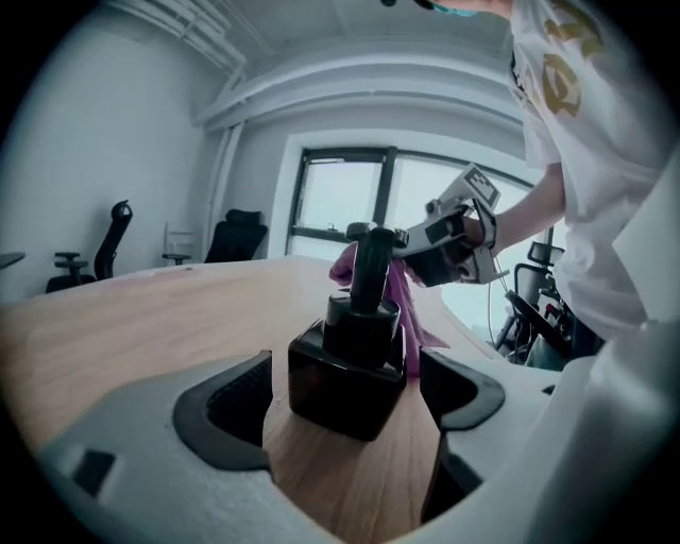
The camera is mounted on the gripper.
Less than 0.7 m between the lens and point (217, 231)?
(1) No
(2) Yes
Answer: (1)
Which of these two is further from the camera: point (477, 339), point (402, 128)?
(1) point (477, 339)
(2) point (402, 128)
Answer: (2)
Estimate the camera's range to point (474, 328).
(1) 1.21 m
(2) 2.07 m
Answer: (1)
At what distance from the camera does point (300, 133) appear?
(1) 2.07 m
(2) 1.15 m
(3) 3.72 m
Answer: (2)
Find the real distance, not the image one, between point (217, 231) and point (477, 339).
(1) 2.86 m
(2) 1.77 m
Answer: (2)
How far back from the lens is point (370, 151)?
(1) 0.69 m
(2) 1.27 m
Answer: (2)
